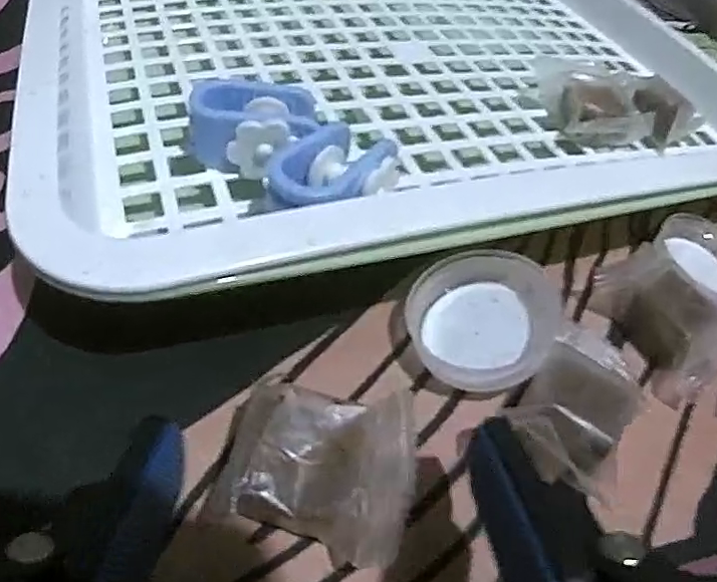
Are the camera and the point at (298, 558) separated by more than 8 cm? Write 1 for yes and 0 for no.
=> 1
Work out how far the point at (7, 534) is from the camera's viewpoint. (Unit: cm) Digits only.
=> 11.4
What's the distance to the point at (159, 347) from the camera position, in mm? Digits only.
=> 155
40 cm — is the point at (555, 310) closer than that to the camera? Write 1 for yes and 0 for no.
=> 1
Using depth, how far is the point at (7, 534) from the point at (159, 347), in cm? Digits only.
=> 6.3
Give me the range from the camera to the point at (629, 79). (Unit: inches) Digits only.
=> 9.7
